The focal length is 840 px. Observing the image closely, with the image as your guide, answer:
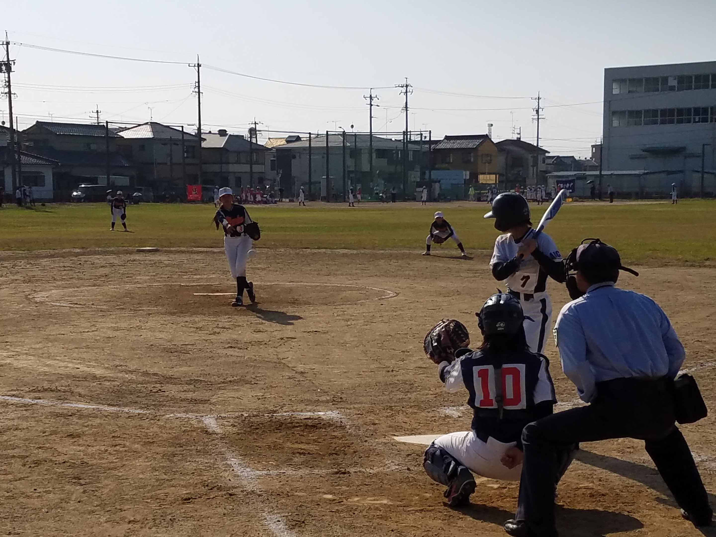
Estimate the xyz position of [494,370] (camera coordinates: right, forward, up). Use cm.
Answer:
(79, 487, -59)

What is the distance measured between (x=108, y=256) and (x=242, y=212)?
10.1m

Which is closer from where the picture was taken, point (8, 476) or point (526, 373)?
point (526, 373)

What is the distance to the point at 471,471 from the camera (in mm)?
5457

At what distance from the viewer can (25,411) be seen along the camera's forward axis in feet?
24.7

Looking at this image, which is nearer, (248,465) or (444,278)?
(248,465)

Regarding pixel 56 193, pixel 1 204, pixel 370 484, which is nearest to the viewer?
pixel 370 484

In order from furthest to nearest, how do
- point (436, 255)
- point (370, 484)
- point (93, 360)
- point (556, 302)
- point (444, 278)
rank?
point (436, 255), point (444, 278), point (556, 302), point (93, 360), point (370, 484)

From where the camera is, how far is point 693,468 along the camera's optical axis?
483 cm

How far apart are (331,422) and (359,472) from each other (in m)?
1.35

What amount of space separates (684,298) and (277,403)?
30.8 feet

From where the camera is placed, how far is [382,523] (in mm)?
4934

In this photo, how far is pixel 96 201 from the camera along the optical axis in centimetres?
7675

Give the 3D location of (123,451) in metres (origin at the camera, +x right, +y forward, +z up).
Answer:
(-1.77, 6.38, -1.38)

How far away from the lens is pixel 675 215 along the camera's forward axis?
155ft

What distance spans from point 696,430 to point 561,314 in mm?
3078

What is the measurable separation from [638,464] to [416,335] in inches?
212

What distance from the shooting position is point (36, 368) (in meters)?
9.35

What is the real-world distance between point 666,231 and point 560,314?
3092 centimetres

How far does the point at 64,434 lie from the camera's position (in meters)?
6.82

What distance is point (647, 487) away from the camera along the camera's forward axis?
5695 millimetres

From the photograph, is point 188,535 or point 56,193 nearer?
point 188,535

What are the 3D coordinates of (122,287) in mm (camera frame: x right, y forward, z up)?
(-4627, 16578, -364)
